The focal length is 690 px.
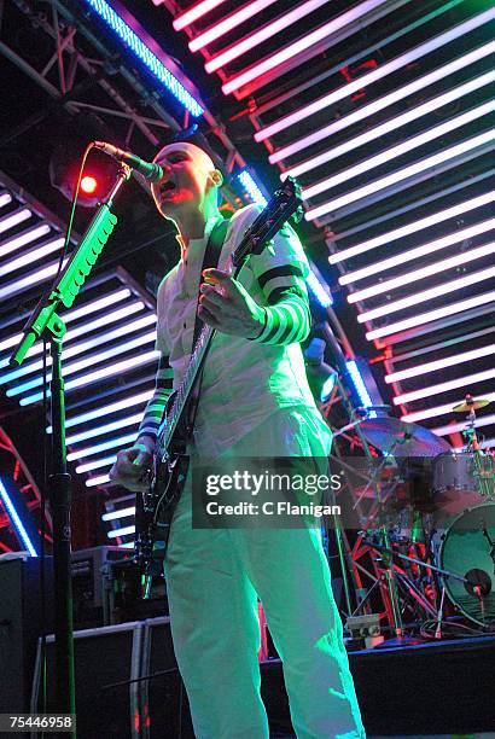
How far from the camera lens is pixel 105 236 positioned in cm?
235

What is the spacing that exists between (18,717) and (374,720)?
5.12ft

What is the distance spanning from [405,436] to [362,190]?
6.22 ft

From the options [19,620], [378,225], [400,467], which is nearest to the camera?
[19,620]

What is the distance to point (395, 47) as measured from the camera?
4.88 m

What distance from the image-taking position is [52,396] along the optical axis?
201cm

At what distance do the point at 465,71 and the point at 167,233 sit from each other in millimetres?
2438

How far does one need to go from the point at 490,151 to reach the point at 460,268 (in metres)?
0.96

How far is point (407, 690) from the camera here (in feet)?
9.04

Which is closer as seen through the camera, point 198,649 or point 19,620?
point 198,649

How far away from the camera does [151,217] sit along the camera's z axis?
5539mm

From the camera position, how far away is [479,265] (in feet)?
17.8

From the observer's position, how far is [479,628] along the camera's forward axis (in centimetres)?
406

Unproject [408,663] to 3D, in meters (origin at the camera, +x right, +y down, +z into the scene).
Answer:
(0.64, 1.17, 2.77)

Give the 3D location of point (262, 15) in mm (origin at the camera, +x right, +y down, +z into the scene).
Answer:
(108, -2530, 4953)

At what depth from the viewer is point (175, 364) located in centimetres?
213

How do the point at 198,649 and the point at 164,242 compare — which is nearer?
the point at 198,649

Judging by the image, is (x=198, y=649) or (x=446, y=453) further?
(x=446, y=453)

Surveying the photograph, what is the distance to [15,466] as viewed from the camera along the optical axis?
7.22 m

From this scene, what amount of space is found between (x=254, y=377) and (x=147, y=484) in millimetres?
482

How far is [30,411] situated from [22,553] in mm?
3306

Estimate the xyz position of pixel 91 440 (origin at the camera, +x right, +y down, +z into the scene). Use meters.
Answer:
(-1.58, 0.71, 6.99)

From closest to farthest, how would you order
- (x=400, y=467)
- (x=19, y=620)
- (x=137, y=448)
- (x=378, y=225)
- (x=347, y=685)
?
(x=347, y=685) < (x=137, y=448) < (x=19, y=620) < (x=400, y=467) < (x=378, y=225)
